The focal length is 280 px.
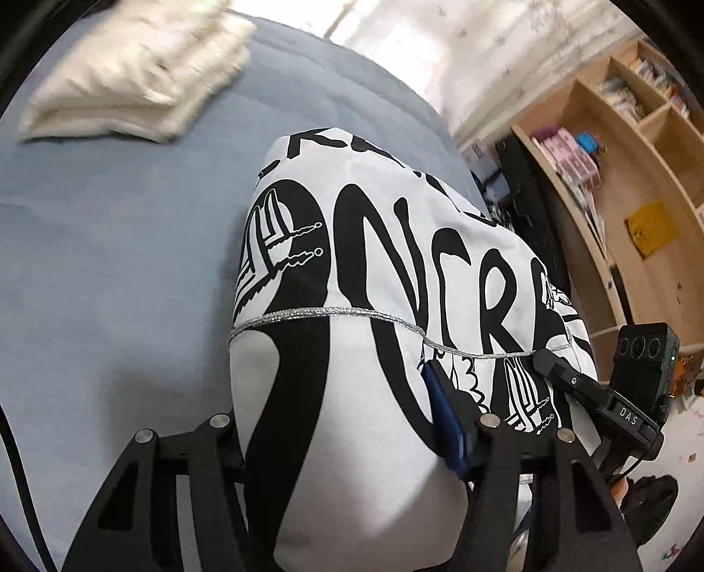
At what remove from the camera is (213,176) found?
0.258m

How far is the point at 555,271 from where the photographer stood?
819mm

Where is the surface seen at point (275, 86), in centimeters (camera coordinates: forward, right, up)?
(40.2, -14.2, 37.6)

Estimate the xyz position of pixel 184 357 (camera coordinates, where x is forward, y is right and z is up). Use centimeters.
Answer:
(17.5, -12.7, -5.3)

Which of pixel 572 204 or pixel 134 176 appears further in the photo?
pixel 572 204

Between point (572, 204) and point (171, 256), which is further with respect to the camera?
point (572, 204)

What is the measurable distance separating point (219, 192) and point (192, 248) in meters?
0.076

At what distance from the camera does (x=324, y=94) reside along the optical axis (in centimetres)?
48.1

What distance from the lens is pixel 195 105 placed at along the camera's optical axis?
248 millimetres

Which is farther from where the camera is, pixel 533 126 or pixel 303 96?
pixel 533 126

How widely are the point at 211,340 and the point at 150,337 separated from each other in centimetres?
5.1

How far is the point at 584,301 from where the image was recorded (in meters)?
0.846

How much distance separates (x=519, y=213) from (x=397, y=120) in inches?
25.13

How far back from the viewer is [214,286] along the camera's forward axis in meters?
0.213

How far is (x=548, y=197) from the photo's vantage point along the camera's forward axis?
890 millimetres

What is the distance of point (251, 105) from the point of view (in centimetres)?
34.2

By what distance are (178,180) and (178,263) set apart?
0.101 metres
